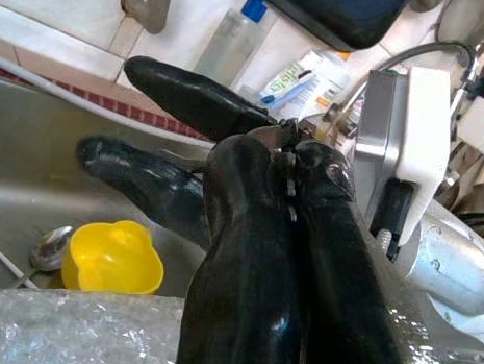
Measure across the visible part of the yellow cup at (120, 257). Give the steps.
Physical size ≈ 10.4 cm
Opposite edges: (64, 257), (159, 257)
Apparent size = 159 - 64 = 95 px
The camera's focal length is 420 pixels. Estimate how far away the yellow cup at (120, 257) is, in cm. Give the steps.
Distance = focal length * physical size / apparent size = 420 * 10.4 / 95 = 46.0 cm
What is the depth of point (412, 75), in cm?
14.7
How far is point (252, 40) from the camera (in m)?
0.583
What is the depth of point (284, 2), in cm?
58.2
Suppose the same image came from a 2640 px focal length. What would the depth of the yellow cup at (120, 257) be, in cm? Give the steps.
Distance = focal length * physical size / apparent size = 2640 * 10.4 / 95 = 289.0 cm
